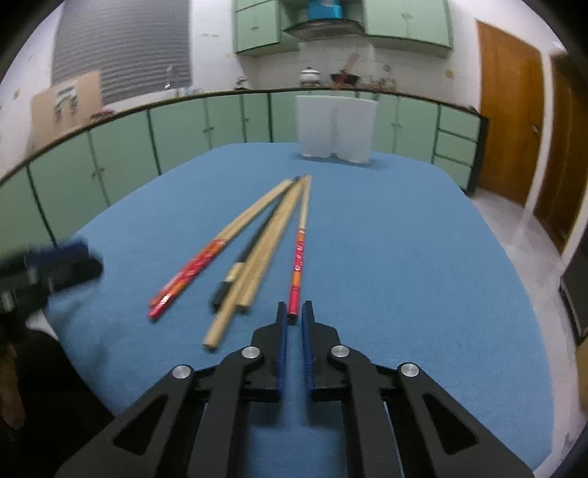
Query: does the spot at [244, 197] sit further than 200 mm away from the lens
Write 1 for yes and 0 for no.
Result: 1
Query: does the spot at [430, 139] sit further than 2100 mm away from the lens
Write 1 for yes and 0 for no.
Result: 0
Query: does the spot at [440, 397] sit further than 120 mm away from the lens
Write 1 for yes and 0 for no.
Result: 0
Query: does the spot at [339, 143] sit further than 300 mm away from the lens
Write 1 for yes and 0 for no.
Result: 1
Query: does the spot at [410, 373] sit further than 100 mm away from the lens
Write 1 for yes and 0 for no.
Result: 0
Query: does the spot at [185, 149] sit further than 1000 mm away from the lens
Write 1 for yes and 0 for no.
Result: 1
Query: Is the separation between the spot at [390, 374] and the camera under 40 mm? Write 1 for yes and 0 for no.
Result: 0
Query: Determine the distance from the spot at [430, 139] to the spot at [185, 149]. (in mm)
Result: 1945
